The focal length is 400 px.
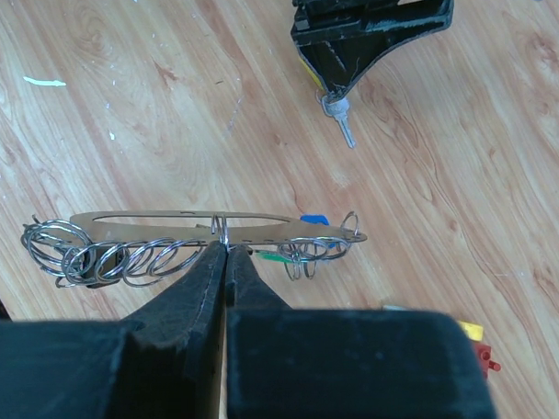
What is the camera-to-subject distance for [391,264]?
1.198 ft

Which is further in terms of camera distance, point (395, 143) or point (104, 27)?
point (395, 143)

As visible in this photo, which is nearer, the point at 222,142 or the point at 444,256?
the point at 222,142

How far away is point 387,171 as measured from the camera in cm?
37.1

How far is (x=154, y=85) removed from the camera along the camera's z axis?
12.96 inches

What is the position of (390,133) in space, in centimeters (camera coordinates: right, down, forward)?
(10.2, -7.1, 37.5)

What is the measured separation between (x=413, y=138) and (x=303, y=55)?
14.4 cm

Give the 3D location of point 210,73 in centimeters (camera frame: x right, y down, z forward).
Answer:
(-6.2, -12.0, 34.1)

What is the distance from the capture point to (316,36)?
270 mm

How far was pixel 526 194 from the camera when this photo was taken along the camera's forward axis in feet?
1.320

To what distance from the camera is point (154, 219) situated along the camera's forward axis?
0.321 metres

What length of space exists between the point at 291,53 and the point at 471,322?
295mm

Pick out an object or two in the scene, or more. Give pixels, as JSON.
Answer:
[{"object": "green tag", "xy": [276, 258]}, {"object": "blue tag", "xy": [314, 220]}, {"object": "grey keyring", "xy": [76, 263]}]

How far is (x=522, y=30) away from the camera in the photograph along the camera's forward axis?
417 millimetres

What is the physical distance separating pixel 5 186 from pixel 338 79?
0.921 feet

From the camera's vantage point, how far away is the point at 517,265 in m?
0.394

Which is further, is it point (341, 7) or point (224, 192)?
point (224, 192)

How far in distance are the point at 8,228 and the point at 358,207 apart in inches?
11.58
